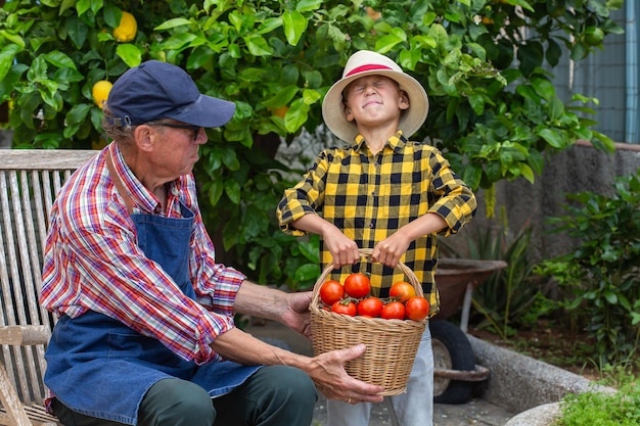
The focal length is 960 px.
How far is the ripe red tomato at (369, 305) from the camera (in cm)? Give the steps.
Opposite edges: (356, 307), (383, 307)
Real size ≈ 7.5 cm
Size in the image = 383 - 356 = 27 px
Distance from the camera = focal length * real size / size in the image = 960 * 7.5 / 27 = 266.7 cm
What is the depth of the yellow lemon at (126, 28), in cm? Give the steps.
Opposite edges: (124, 11), (124, 42)
Real size ≈ 12.0 cm
Size in the image = 42 - 11 = 31 px
Distance from the camera = focal length * real size / size in the image = 960 * 12.0 / 31 = 371.6 cm
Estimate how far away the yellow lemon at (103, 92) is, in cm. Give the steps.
Opposite edges: (108, 80), (98, 107)
Real size ≈ 10.8 cm
Size in the image = sqrt((108 - 98)^2 + (107 - 80)^2) = 29 px
Distance from the camera = focal length * real size / size in the image = 960 * 10.8 / 29 = 357.5 cm
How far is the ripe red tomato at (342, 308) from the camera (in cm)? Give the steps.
Opposite edges: (331, 306), (356, 311)
Real size ≈ 7.2 cm
Size in the image = sqrt((356 - 331)^2 + (311 - 306)^2) = 25 px
Distance from the camera = focal length * real size / size in the image = 960 * 7.2 / 25 = 276.5 cm
